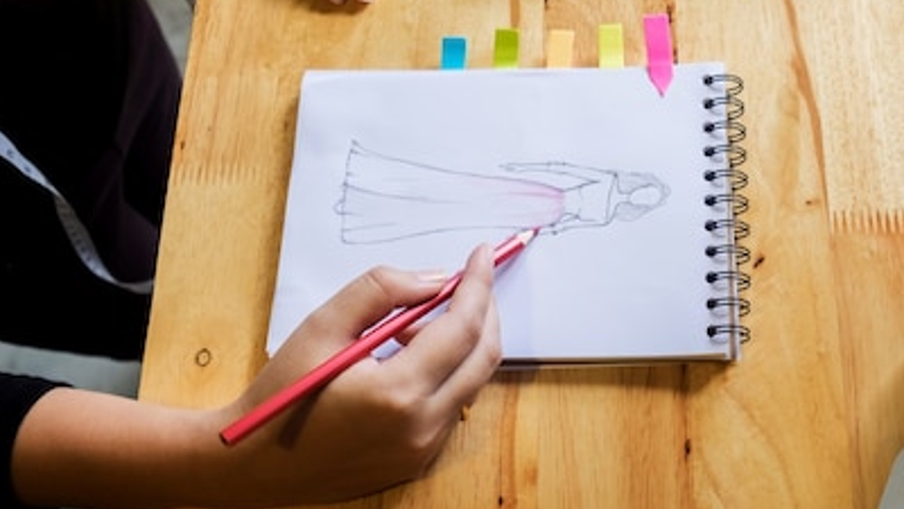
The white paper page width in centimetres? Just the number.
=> 13.3
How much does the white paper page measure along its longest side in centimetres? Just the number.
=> 20.6
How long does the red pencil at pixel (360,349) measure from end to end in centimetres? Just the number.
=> 15.7
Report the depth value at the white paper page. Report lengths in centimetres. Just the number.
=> 61.5
